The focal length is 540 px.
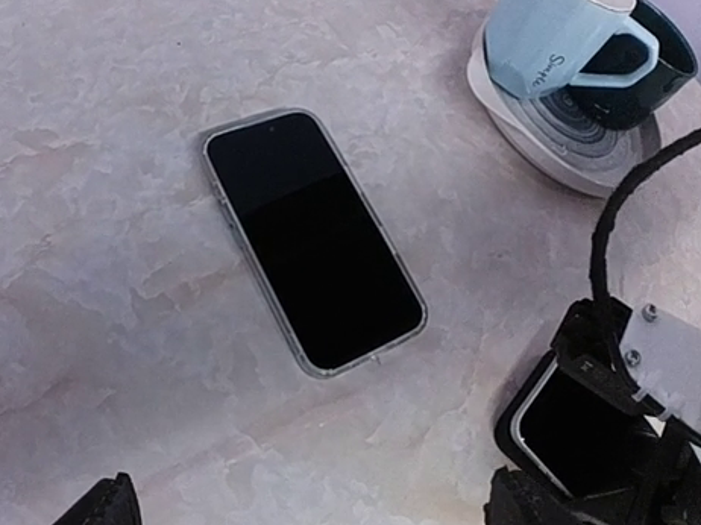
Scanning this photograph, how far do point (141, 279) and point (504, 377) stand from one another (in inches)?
8.13

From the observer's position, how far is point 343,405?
264mm

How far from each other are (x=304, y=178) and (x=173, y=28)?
0.15 metres

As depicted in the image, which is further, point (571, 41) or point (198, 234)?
point (571, 41)

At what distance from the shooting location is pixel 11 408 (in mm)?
212

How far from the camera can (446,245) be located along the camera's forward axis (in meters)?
0.32

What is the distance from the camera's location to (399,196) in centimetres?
32.5

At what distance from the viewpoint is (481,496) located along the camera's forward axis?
0.870 feet

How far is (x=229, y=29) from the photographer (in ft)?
1.12

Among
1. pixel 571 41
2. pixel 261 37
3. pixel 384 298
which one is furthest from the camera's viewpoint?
pixel 261 37

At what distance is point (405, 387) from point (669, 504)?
14.8 cm

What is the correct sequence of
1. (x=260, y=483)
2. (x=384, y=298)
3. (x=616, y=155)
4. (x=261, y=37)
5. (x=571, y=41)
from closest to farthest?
(x=260, y=483), (x=384, y=298), (x=571, y=41), (x=261, y=37), (x=616, y=155)

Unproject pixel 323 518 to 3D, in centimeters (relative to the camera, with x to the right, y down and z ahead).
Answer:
(-1.1, 12.3, 23.9)

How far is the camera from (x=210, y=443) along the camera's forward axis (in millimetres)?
237

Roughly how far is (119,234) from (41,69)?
134 millimetres

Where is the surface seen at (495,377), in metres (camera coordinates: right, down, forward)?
(0.083, 0.065, 0.296)

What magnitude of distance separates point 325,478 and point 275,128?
7.68 inches

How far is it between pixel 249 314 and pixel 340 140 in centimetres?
12.8

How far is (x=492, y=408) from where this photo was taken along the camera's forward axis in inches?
11.30

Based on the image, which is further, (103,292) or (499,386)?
(499,386)

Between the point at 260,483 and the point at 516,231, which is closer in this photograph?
the point at 260,483

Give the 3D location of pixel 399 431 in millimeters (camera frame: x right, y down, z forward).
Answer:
(26, 87, 267)

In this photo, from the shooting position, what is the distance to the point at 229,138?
0.962 feet
